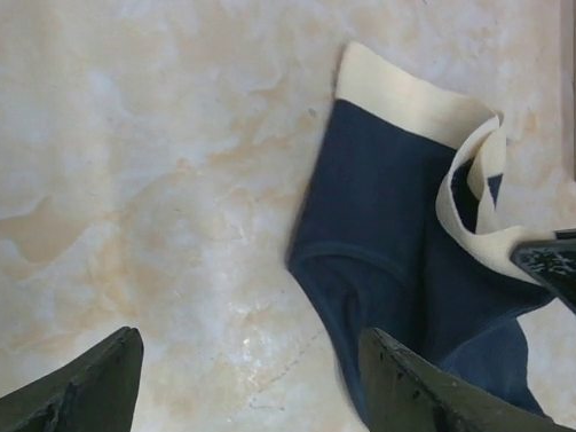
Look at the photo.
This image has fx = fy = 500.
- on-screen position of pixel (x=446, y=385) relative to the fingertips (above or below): below
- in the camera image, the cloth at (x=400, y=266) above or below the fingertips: above
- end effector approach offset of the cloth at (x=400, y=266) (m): 0.131
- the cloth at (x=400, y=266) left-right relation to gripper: right
